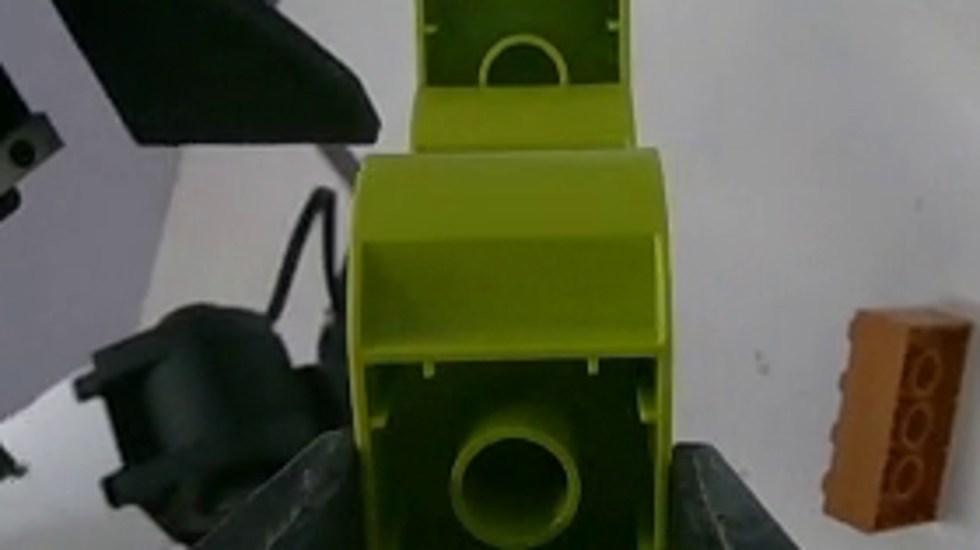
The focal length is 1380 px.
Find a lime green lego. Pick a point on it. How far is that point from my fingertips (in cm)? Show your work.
Where the fingertips would meet: at (520, 461), depth ≈ 14.9 cm
Lime green lego: at (509, 264), depth ≈ 14.1 cm
Ahead = object depth - fingertip depth = 14.1 - 14.9 = -0.8 cm
Right of the fingertips ≈ -0.1 cm
Down from the fingertips ≈ -2.1 cm
Distance = sqrt(ahead^2 + right^2 + down^2) = sqrt((-0.8)^2 + (-0.1)^2 + (-2.1)^2) = 2.2 cm
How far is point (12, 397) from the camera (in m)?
0.862
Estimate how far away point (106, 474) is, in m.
0.511
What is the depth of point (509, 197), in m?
0.145
